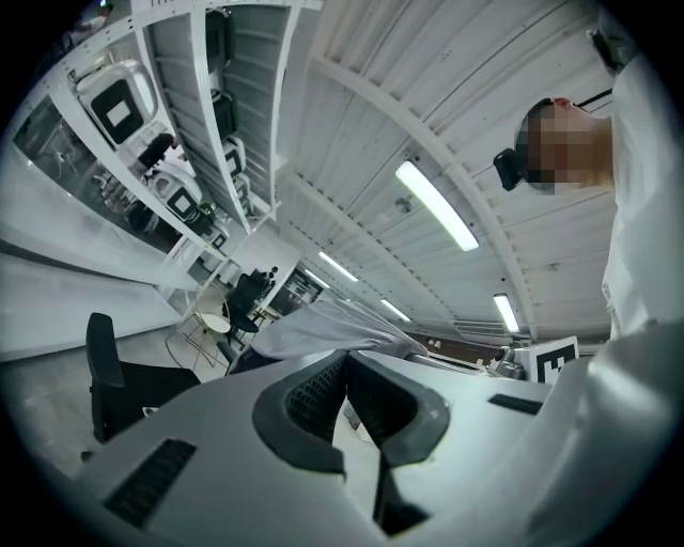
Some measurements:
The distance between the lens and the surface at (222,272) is four hundred thirty-eight centimetres.
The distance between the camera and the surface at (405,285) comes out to three hundred seventy-one centimetres.
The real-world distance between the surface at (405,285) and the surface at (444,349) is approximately two hundred twenty-seven centimetres.
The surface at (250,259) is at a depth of four hundred fifty-four centimetres.
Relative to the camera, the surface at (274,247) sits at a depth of four hundred seventy-six centimetres.
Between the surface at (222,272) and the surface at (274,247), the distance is one hundred eighty-five centimetres.
